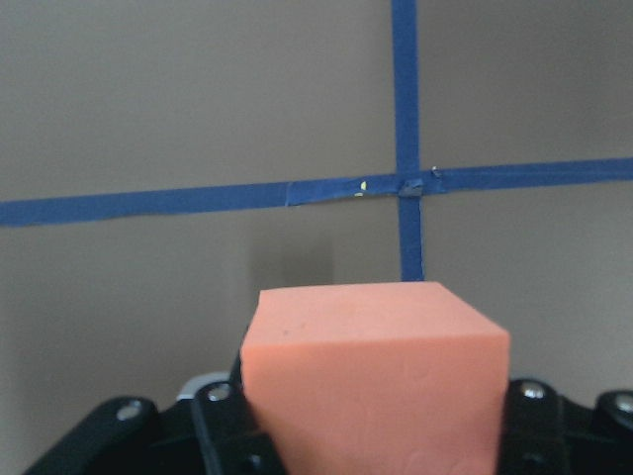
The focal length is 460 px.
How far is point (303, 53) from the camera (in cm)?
18.1
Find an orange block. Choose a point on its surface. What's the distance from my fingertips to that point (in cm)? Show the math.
Where the fingertips would meet: at (357, 348), depth ≈ 15.9 cm
Orange block: at (372, 378), depth ≈ 10.3 cm
Forward = object depth − fingertip depth = 10.3 − 15.9 = -5.6 cm
Right of the fingertips ≈ -0.1 cm
Down from the fingertips ≈ -0.7 cm
Distance = √(forward² + right² + down²) = √((-5.6)² + (-0.1)² + (-0.7)²) = 5.6 cm
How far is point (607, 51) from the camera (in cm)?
19.3
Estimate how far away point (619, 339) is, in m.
0.205
